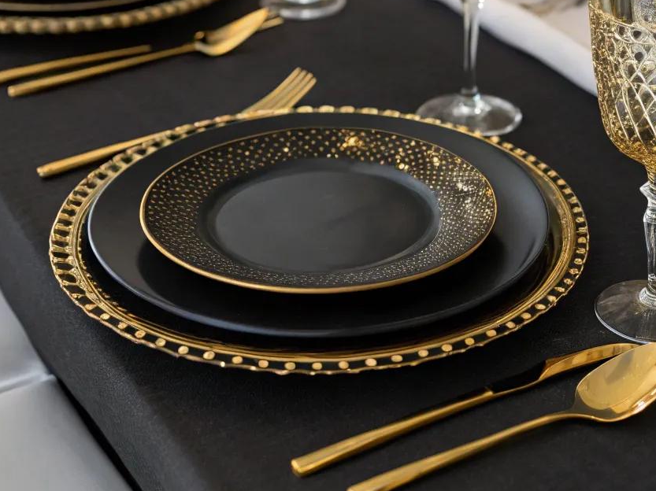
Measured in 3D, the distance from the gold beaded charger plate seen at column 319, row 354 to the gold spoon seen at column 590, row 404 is 0.147 meters.
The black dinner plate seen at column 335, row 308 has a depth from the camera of 1.117 meters.
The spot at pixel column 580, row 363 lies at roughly 1.104 meters from the camera.
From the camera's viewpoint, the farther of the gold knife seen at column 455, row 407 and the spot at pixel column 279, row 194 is the spot at pixel column 279, row 194.
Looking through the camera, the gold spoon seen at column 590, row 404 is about 1.072 meters away.
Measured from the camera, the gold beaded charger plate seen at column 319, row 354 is 1.090 meters away.
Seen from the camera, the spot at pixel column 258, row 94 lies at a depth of 1.463 meters.
